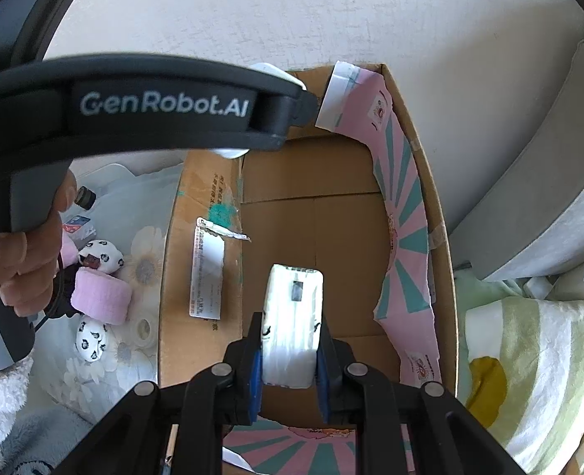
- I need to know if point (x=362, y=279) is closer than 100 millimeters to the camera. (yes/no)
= No
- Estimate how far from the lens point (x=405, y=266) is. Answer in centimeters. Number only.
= 15.0
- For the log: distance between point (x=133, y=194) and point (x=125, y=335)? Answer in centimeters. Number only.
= 19.9
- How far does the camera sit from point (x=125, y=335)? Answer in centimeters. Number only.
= 23.9
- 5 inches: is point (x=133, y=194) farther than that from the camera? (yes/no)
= Yes
